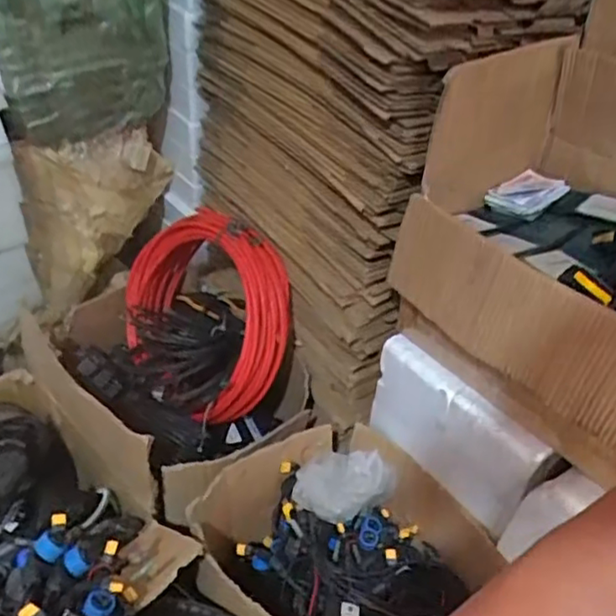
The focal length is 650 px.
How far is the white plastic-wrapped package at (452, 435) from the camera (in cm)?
97.3
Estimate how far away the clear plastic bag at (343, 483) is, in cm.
107.4
